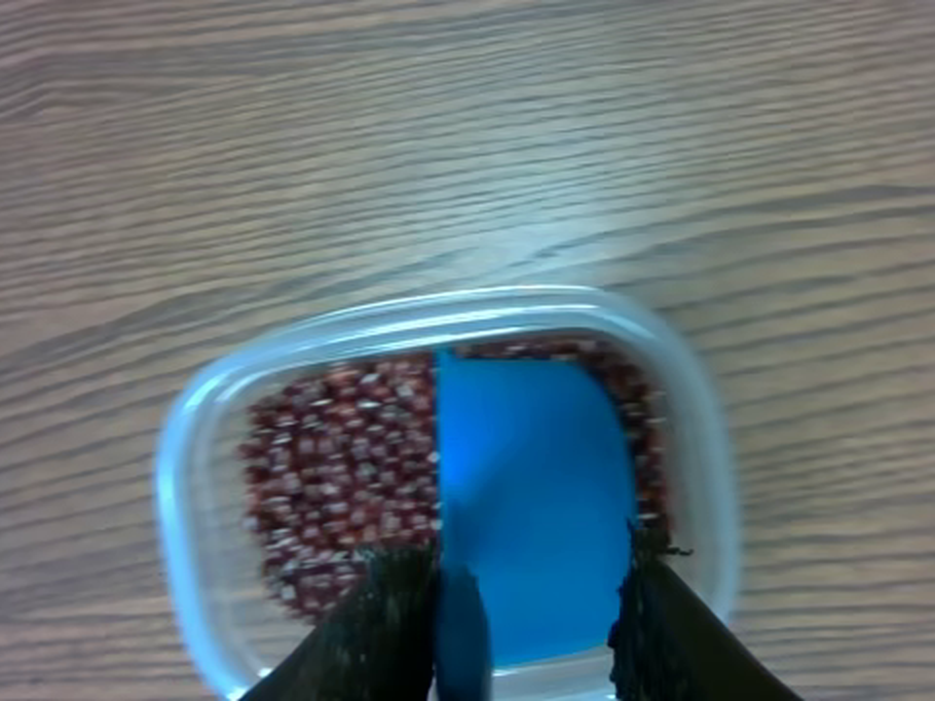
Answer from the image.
| the bowl at pixel (240, 633) depth from viewpoint | 0.188 m. |
| the bowl at pixel (240, 633) up/down offset (gripper frame) | 0.085 m down. |
| the bowl at pixel (240, 633) offset from gripper (L/R) | 0.089 m to the left. |
